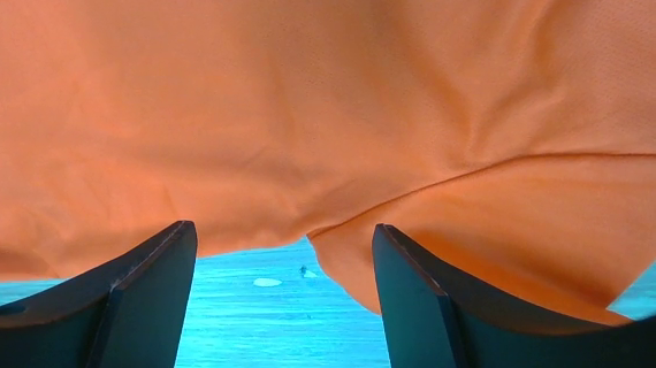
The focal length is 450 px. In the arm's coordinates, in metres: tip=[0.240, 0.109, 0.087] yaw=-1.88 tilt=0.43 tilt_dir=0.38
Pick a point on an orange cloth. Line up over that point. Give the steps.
Orange cloth: at (266, 73)
Going straight down, the gripper lands at: (328, 134)
Error right in the image ≈ -0.030 m
Error up in the image ≈ 0.027 m
Image right, in the arm's axes = (cos(yaw), sin(yaw)) = (cos(-1.88), sin(-1.88)) = (-0.304, -0.953)
Image up, in the arm's axes = (-sin(yaw), cos(yaw)) = (0.953, -0.304)
Move = error right · image right + error up · image up = -0.030 · (-0.304, -0.953) + 0.027 · (0.953, -0.304) = (0.035, 0.020) m
New position = tip + move = (0.240, 0.109) + (0.035, 0.020) = (0.275, 0.129) m
Length of the move = √(0.035² + 0.020²) = 0.040 m
Lined up before moving (within 0.02 m)? 0.040 ≥ 0.02, so no
